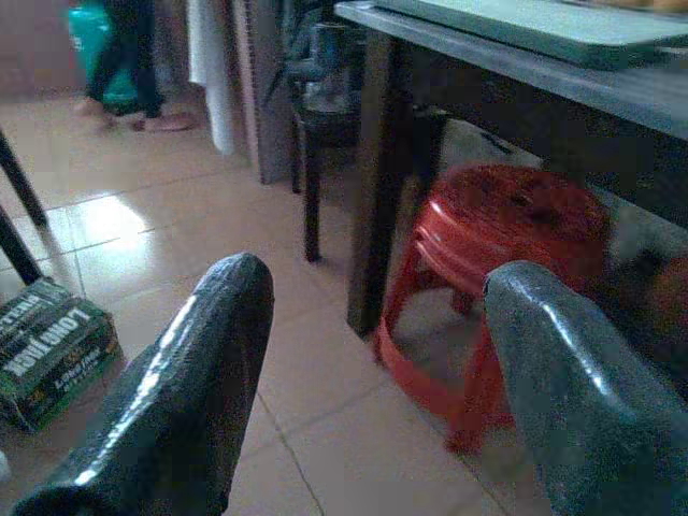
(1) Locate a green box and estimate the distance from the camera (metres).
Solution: (54, 344), 0.800 metres
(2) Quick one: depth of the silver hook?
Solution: Not visible
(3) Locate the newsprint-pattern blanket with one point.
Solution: No newsprint-pattern blanket in this image
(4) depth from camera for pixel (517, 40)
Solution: 0.461 metres
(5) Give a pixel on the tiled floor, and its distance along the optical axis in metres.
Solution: (161, 231), 1.252 metres
